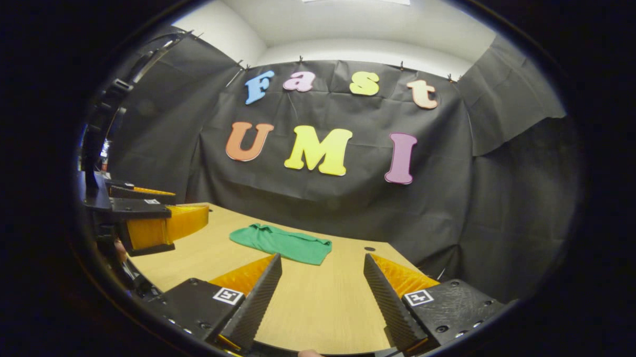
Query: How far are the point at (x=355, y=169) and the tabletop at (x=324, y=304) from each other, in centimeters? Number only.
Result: 74.1
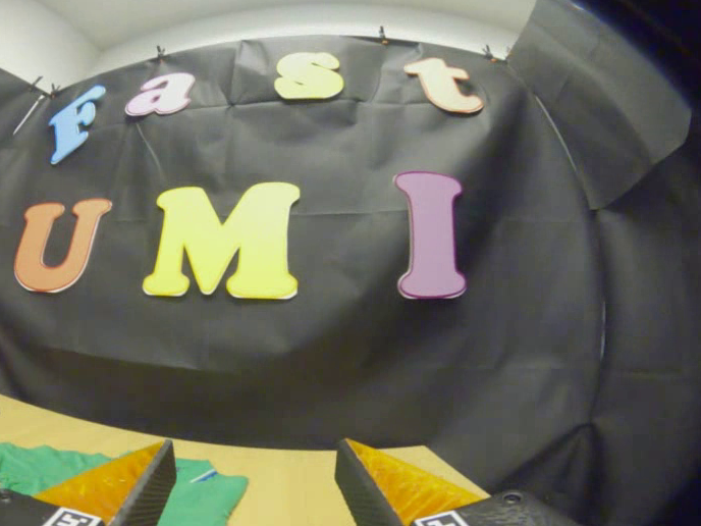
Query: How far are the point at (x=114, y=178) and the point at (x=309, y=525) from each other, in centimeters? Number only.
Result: 99.5
